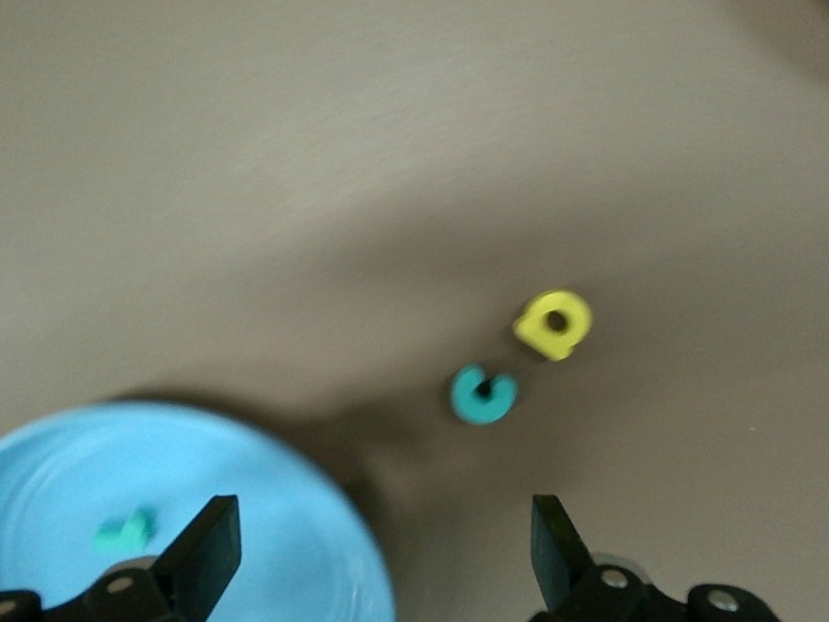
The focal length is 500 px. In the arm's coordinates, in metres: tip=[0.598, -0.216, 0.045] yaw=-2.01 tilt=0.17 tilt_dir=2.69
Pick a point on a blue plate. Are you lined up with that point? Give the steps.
Blue plate: at (82, 469)
Going straight down, the gripper lands at: (394, 426)
Gap right in the picture ~ -0.134 m
Gap up in the picture ~ -0.014 m
Picture right, in the arm's axes = (cos(yaw), sin(yaw)) = (cos(-2.01), sin(-2.01)) = (-0.425, -0.905)
Picture up, in the arm's axes = (-sin(yaw), cos(yaw)) = (0.905, -0.425)
Move = gap right * picture right + gap up * picture up = -0.134 * (-0.425, -0.905) + (-0.014) * (0.905, -0.425) = (0.044, 0.127) m
Goal = tip + move = (0.598, -0.216) + (0.044, 0.127) = (0.642, -0.089) m
Length of the move = sqrt(0.044**2 + 0.127**2) = 0.134 m
Lined up (within 0.02 m)? 0.134 >= 0.02, so no
